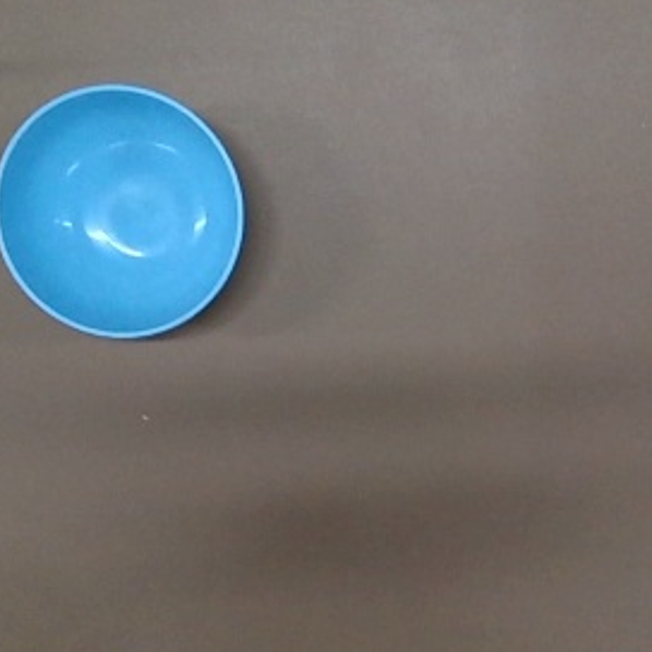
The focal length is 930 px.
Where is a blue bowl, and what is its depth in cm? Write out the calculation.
Location: (116, 195)
Edge pixels: (118, 87), (118, 336)
Size in the image = 336 - 87 = 249 px
Real size ≈ 13.4 cm
Depth = focal length · real size / size in the image = 930 · 13.4 / 249 = 50.0 cm
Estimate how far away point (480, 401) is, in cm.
56.3
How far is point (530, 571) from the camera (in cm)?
58.0
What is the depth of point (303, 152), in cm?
53.9
